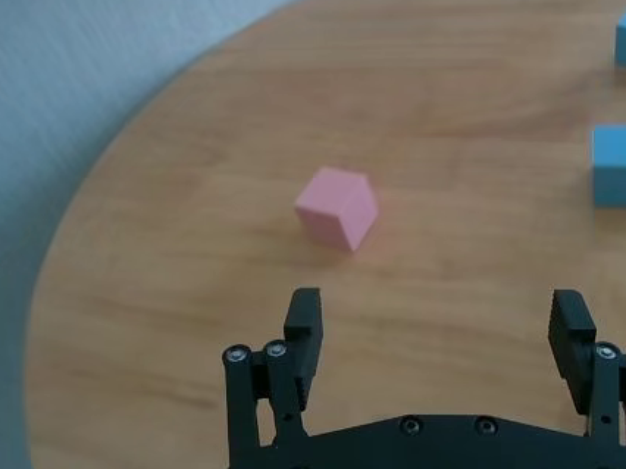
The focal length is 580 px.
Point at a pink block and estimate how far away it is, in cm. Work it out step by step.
Position in the image: (337, 209)
Edges: (316, 241), (359, 174)
Size in pixels = √((359 - 316)² + (241 - 174)²) = 80 px
Real size ≈ 4.5 cm
Distance from the camera = focal length × real size / size in pixels = 580 × 4.5 / 80 = 32.6 cm
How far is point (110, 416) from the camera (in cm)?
26.8
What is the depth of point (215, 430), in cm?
25.2
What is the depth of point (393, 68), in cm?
44.4
